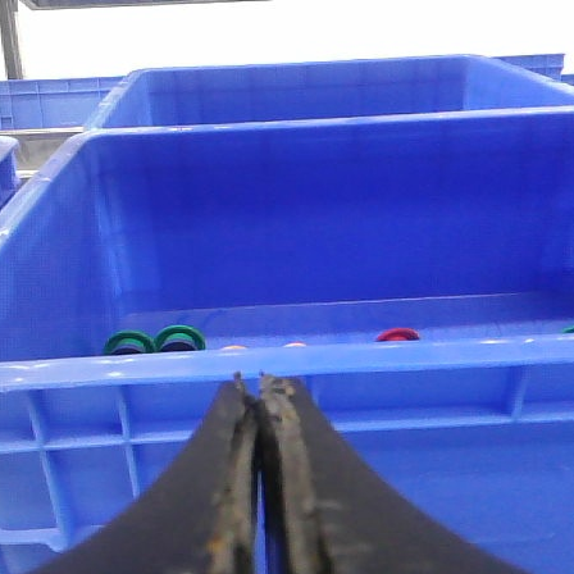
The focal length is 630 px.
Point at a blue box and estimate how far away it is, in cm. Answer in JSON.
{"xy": [213, 95], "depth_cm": 78.9}
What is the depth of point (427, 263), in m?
0.536
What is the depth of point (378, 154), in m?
0.490
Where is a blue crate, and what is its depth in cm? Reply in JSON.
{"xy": [28, 103], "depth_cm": 149.6}
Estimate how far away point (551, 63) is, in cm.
152.5
